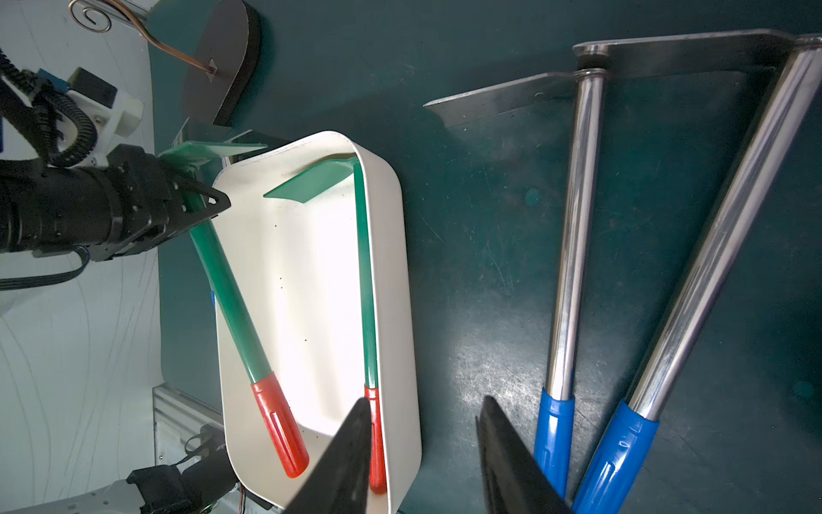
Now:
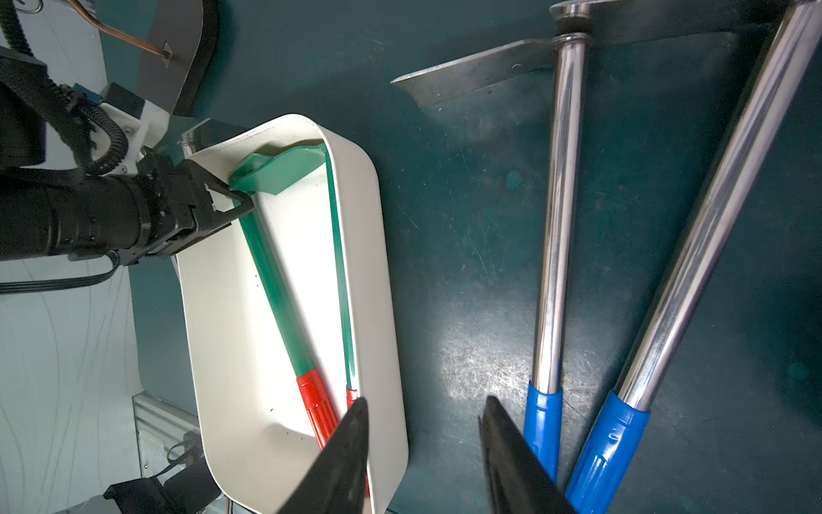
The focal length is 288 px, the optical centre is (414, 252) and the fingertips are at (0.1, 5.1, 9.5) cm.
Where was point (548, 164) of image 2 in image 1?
[566, 185]
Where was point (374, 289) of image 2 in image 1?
[397, 293]
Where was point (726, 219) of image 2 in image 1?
[734, 242]
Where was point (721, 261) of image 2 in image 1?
[728, 280]
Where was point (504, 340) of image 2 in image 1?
[519, 348]
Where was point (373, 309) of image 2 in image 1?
[395, 312]
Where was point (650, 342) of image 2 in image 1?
[660, 355]
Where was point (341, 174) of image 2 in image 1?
[370, 186]
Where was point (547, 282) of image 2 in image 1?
[562, 294]
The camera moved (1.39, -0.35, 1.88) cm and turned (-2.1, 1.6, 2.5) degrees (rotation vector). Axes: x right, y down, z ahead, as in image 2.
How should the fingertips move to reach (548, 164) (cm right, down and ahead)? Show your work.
In image 1: (566, 185)
Lens distortion: small
With the camera's turn undone = (566, 185) rotated by (2.1, -1.6, -2.5) degrees = (554, 168)
Disparity in x = 554 − 548 = 6 px, too small to triangulate
Estimated depth ≈ 23.2 cm
Right of the camera ≈ 10.7 cm
Down from the camera ≈ -6.6 cm
From the fingertips = (right, down, depth) − fingertips = (10.7, -6.6, 23.2) − (0.1, 5.1, 9.5) = (10.6, -11.7, 13.7) cm
Would the fingertips close on that exact spot? no
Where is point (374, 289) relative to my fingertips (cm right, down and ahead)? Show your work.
In image 1: (397, 293)
Lens distortion: small
With the camera's turn undone = (397, 293) rotated by (2.1, -1.6, -2.5) degrees = (391, 283)
Disparity in x = 391 − 374 = 17 px
Pixels from centre = 391 − 414 = -23 px
Depth = (focal length × move right − pixels from centre × move ahead) / disparity = (288 × 1.39 − (-23) × 1.88) / 17 = (400.32 − (-43.24)) / 17 = 443.56 / 17 = 26.1 cm
Right of the camera ≈ -3.7 cm
Down from the camera ≈ 3.1 cm
From the fingertips = (right, down, depth) − fingertips = (-3.7, 3.1, 26.1) − (0.1, 5.1, 9.5) = (-3.8, -2.0, 16.6) cm
Would the fingertips close on that exact spot? no
